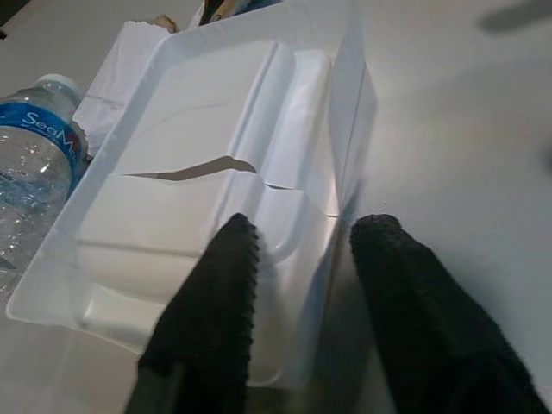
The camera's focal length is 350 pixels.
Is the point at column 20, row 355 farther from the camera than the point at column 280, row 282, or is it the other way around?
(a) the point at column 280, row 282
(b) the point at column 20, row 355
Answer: b
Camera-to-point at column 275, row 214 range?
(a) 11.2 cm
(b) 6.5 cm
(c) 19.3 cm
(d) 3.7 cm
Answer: a
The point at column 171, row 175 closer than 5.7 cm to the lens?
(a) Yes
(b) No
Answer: b
